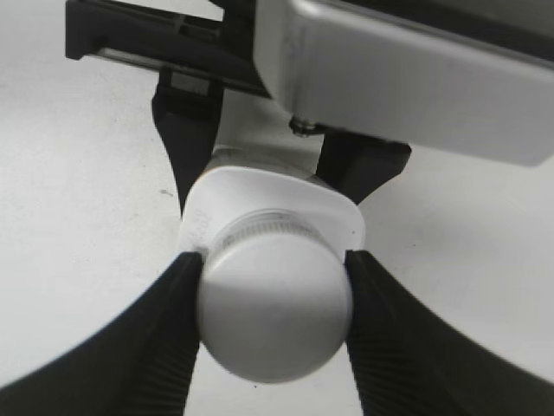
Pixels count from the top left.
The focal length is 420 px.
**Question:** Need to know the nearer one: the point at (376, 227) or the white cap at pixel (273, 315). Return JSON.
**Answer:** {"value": "white cap at pixel (273, 315)"}

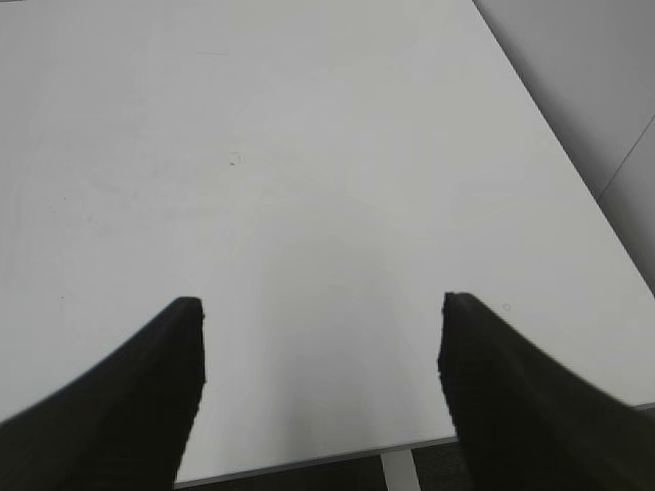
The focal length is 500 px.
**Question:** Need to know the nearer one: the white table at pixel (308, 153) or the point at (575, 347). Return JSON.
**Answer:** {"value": "point at (575, 347)"}

